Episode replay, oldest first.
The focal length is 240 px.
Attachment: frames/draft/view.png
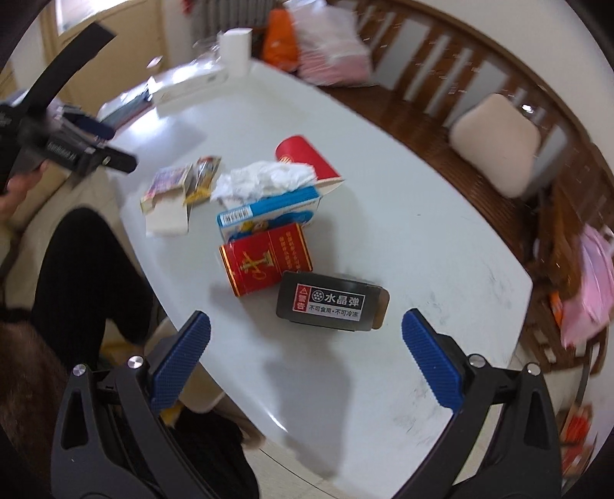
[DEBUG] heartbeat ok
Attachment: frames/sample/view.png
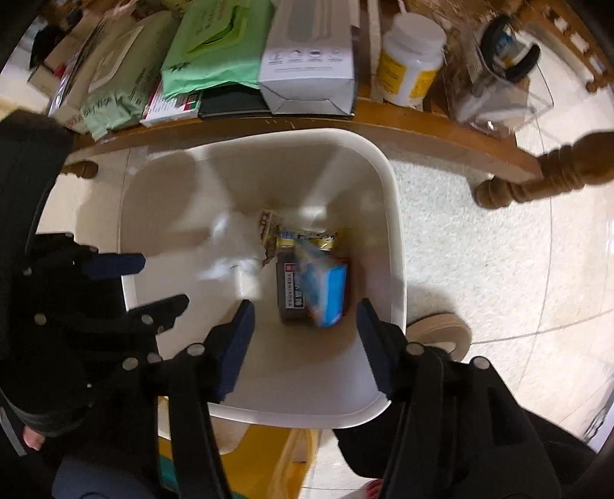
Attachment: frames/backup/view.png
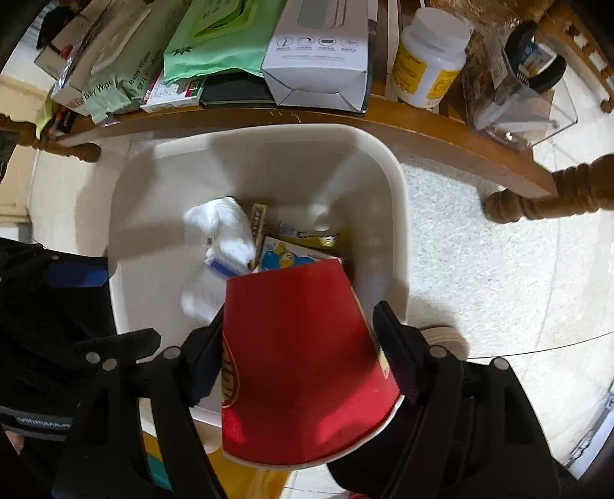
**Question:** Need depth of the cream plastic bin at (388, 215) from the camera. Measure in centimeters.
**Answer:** roughly 13.7 centimeters

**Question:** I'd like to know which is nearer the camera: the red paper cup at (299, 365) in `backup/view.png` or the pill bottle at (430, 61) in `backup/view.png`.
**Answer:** the red paper cup

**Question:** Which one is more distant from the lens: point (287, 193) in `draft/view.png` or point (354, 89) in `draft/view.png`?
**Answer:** point (354, 89) in `draft/view.png`

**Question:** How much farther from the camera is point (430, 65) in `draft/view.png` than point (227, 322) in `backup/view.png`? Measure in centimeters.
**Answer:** 68.1 centimeters

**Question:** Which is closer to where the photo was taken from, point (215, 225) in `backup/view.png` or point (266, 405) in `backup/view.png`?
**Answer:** point (266, 405) in `backup/view.png`

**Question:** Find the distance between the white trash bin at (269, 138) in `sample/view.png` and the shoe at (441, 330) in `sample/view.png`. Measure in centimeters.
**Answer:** roughly 33.9 centimeters

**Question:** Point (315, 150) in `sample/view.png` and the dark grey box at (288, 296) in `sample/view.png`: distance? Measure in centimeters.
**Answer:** roughly 23.4 centimeters

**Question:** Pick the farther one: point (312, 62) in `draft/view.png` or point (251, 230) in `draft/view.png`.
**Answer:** point (312, 62) in `draft/view.png`

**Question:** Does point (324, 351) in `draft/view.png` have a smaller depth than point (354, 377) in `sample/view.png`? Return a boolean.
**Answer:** false

